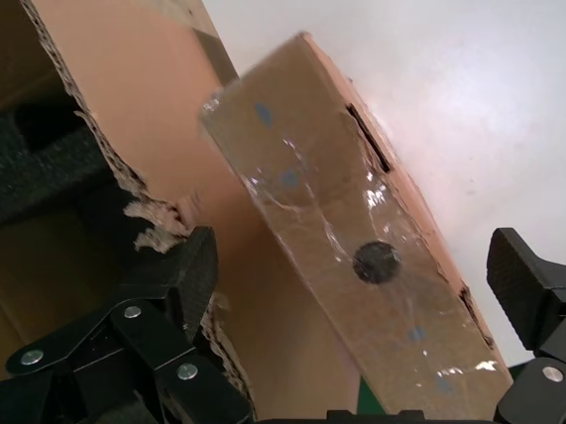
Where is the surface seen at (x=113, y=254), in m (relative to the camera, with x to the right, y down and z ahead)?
(-0.205, 0.052, 0.550)

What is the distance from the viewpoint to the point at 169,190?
0.828 ft

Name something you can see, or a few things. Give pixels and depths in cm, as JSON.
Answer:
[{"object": "box", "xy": [353, 264], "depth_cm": 17.1}]

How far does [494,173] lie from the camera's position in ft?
1.19

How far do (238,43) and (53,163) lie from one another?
19.7 centimetres

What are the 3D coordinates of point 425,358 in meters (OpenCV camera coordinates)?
(0.060, 0.061, 0.174)

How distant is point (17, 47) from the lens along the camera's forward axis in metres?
0.32

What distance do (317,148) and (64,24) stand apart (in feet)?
0.55

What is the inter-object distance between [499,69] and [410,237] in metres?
0.25

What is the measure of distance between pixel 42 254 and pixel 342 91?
17.82 inches

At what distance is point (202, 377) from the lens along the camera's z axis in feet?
0.28

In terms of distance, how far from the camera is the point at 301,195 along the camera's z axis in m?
0.17

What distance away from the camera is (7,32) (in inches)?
12.00

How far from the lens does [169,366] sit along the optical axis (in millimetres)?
90

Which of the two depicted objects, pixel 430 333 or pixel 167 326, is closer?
pixel 167 326

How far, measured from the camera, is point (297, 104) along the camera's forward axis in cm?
16.2

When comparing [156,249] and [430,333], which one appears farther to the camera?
[156,249]

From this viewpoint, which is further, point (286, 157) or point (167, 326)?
point (286, 157)
